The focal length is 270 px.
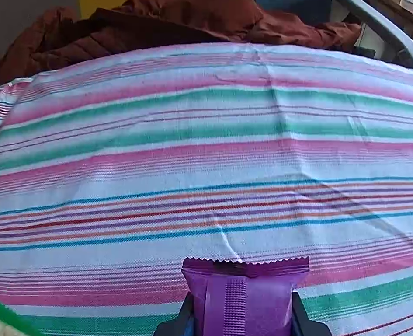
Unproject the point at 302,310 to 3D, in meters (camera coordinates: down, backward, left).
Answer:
(0.053, -0.086, -0.036)

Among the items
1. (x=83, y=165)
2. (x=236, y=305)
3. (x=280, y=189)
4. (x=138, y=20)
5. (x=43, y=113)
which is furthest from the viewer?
(x=138, y=20)

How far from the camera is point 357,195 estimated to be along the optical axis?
0.161 metres

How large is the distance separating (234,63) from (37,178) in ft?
0.689

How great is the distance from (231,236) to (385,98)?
0.739 feet

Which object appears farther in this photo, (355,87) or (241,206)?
(355,87)

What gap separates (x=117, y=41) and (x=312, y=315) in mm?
419

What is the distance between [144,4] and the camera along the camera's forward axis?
36.7cm

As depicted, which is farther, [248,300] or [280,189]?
[280,189]

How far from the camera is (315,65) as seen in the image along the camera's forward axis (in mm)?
264

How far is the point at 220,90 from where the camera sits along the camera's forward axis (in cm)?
23.2

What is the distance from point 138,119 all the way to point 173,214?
9.4 cm

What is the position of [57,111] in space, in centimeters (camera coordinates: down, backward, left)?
(-6.2, -23.5, 14.7)

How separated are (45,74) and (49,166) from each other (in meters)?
0.188

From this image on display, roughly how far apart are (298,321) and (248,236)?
6.9 cm

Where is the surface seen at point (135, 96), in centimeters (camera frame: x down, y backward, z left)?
(-6.8, -23.6, 6.5)

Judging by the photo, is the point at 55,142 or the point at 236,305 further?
the point at 55,142

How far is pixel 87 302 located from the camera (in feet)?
0.417

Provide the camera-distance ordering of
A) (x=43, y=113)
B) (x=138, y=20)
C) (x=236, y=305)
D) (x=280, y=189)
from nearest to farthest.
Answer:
1. (x=236, y=305)
2. (x=280, y=189)
3. (x=43, y=113)
4. (x=138, y=20)

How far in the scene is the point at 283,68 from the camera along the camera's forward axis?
256 mm

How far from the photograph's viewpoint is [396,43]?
430mm

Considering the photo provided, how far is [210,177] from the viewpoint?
6.83 inches

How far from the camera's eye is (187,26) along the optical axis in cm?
33.6
